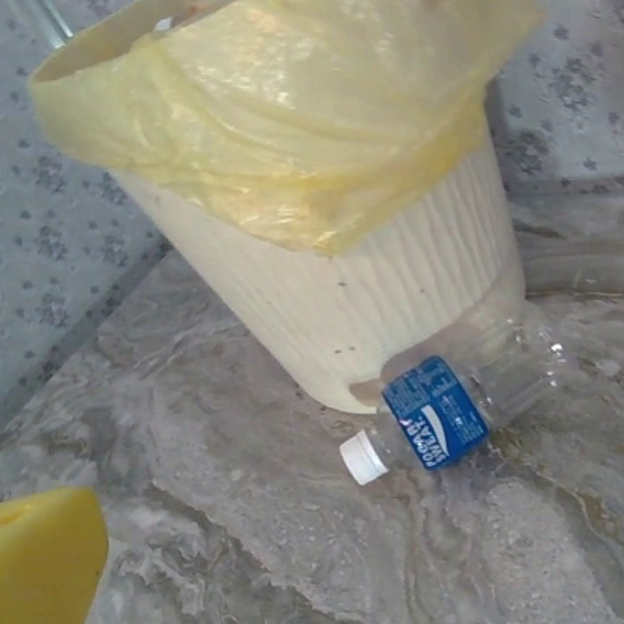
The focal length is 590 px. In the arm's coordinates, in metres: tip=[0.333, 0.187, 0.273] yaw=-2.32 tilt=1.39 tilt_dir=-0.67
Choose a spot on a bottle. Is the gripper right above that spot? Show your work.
Bottle: pixel (458, 396)
Spot straight below the gripper: below the image
Offset right in the image: about -0.033 m
Offset up in the image: about 0.196 m
Image right, in the arm's axes = (cos(yaw), sin(yaw)) = (cos(-2.32), sin(-2.32)) = (-0.681, -0.732)
Image up, in the arm's axes = (-sin(yaw), cos(yaw)) = (0.732, -0.681)
Move = offset right * image right + offset up * image up = -0.033 * (-0.681, -0.732) + 0.196 * (0.732, -0.681) = (0.166, -0.109) m
Target = tip + move = (0.333, 0.187) + (0.166, -0.109) = (0.499, 0.078) m
Distance to move = sqrt(0.166^2 + (-0.109)^2) = 0.199 m
Lined up (within 0.02 m)? 0.199 >= 0.02, so no
